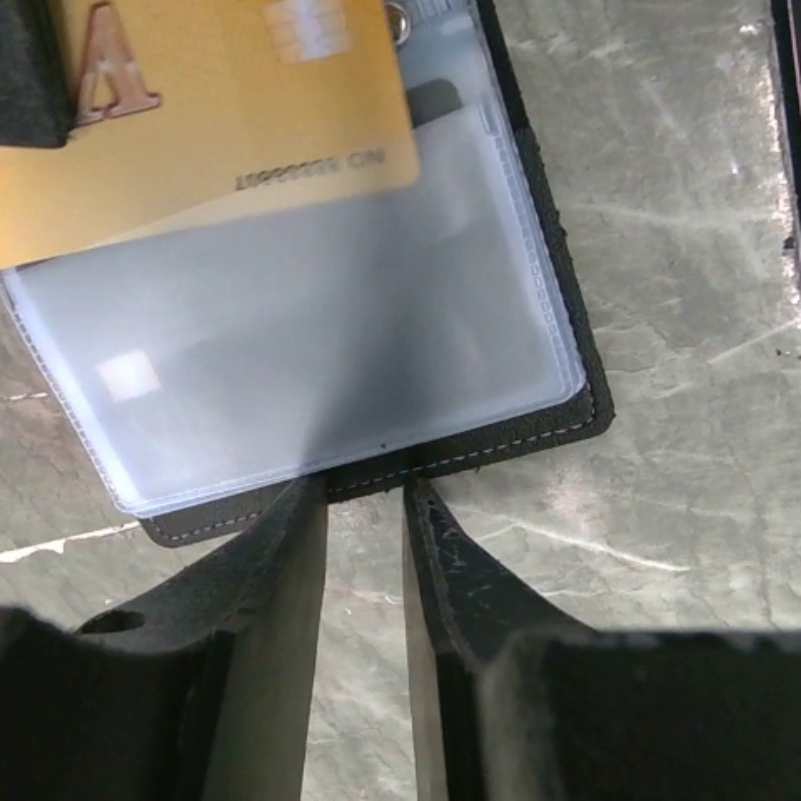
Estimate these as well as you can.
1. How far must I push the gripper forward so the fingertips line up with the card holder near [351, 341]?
roughly 0.9 cm
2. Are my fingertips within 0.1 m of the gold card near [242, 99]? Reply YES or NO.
YES
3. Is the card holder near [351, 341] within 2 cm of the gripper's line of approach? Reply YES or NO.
NO
